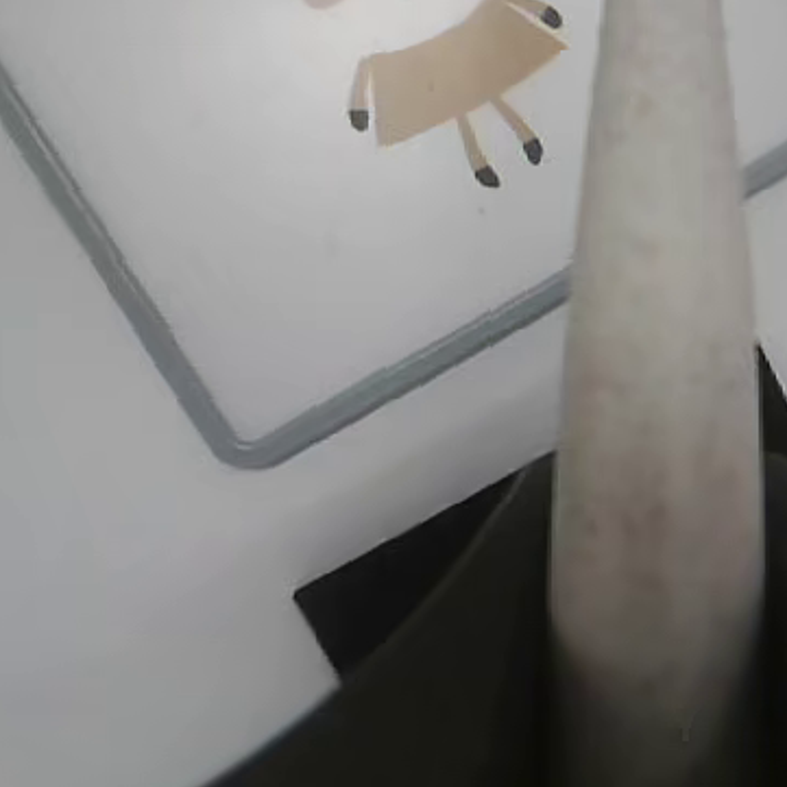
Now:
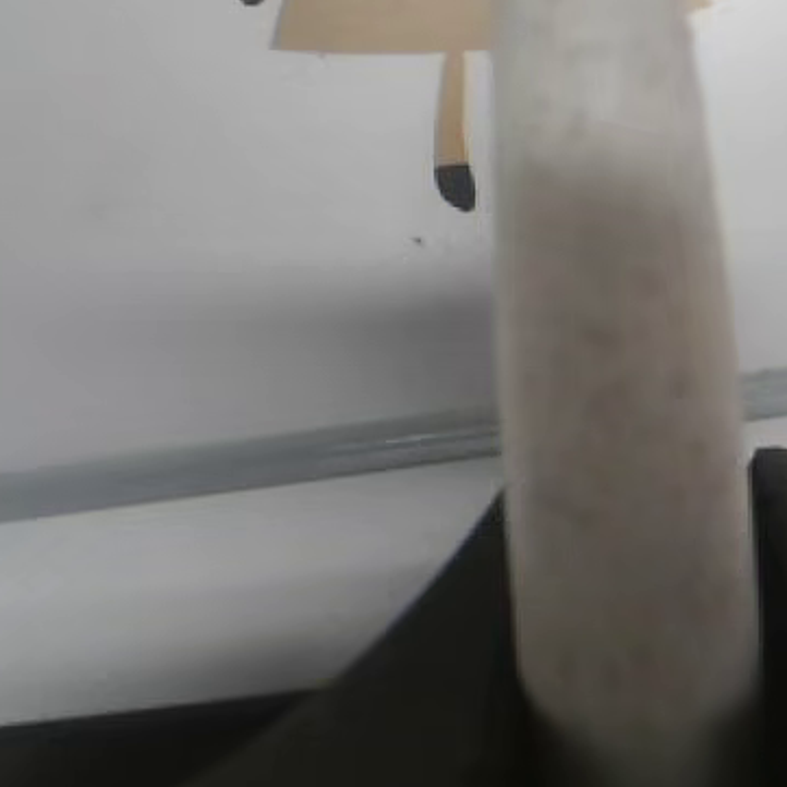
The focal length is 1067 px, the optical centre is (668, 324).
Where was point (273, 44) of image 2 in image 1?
[378, 145]
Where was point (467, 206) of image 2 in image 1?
[496, 184]
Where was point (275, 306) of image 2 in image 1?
[423, 270]
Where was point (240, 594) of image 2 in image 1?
[456, 432]
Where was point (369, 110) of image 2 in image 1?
[432, 158]
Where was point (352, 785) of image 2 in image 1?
on the gripper
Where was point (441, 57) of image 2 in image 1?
[455, 119]
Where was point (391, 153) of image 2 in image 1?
[450, 174]
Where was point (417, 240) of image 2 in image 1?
[480, 211]
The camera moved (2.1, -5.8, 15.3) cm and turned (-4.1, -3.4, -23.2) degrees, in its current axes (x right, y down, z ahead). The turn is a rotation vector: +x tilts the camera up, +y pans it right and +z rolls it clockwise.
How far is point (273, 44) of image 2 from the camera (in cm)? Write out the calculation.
In image 1: (378, 145)
Lens distortion: small
Corrected for the turn = (378, 145) rotated by (4.1, 3.4, 23.2) degrees = (548, -18)
Shift in x = 548 - 273 = 275 px
Pixels from centre = 548 - 668 = -120 px
Depth = (focal length * move right - pixels from centre * move ahead) / shift = (1067 * 2.1 - (-120) * 15.3) / 275 = (2240.7 - (-1836)) / 275 = 4076.7 / 275 = 14.8 cm
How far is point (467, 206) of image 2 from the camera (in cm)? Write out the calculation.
In image 1: (496, 184)
Lens distortion: small
Corrected for the turn = (496, 184) rotated by (4.1, 3.4, 23.2) degrees = (642, 64)
Shift in x = 642 - 467 = 175 px
Pixels from centre = 642 - 668 = -26 px
Depth = (focal length * move right - pixels from centre * move ahead) / shift = (1067 * 2.1 - (-26) * 15.3) / 175 = (2240.7 - (-397.8)) / 175 = 2638.5 / 175 = 15.1 cm
